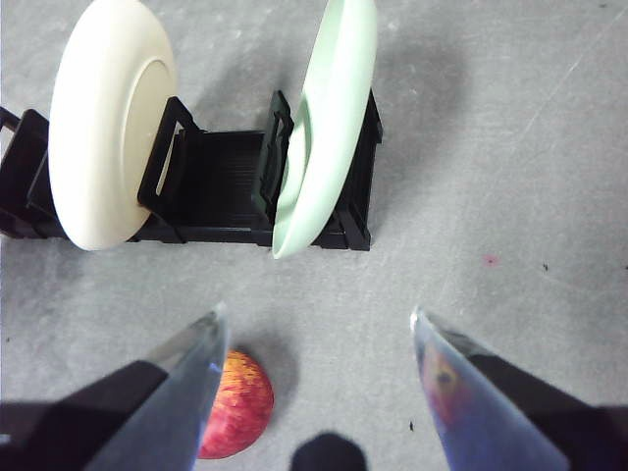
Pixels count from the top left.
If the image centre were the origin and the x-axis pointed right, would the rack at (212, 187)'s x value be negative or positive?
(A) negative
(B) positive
(A) negative

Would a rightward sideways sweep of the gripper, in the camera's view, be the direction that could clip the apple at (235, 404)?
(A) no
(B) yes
(A) no

